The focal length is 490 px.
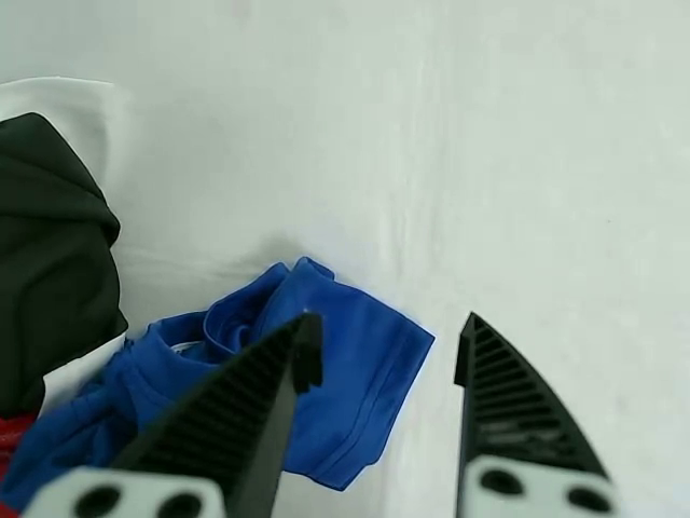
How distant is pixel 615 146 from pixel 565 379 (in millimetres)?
122

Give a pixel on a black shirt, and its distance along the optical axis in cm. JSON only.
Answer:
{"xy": [54, 259], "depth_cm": 22.6}

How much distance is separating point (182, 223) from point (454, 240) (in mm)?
153

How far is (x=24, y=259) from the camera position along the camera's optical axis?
217 mm

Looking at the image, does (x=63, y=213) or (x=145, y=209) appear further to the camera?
(x=145, y=209)

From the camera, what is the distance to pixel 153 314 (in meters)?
0.286

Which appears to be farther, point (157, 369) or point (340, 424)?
point (340, 424)

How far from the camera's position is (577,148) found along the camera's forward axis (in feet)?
0.816

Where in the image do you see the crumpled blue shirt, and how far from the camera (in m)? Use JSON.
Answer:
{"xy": [356, 378], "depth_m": 0.260}

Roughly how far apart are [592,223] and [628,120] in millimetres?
54

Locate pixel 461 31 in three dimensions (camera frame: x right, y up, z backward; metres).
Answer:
(0.061, 0.117, -0.253)

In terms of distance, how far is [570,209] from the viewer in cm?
25.1

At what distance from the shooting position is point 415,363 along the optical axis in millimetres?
258

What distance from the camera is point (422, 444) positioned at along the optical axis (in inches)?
10.63

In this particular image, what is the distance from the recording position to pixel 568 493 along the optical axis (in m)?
0.073

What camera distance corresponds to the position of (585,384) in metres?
0.256

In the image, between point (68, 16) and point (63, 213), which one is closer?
point (63, 213)

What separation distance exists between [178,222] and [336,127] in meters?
0.106

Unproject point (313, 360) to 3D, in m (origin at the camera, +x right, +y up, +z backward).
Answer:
(-0.008, -0.026, -0.122)
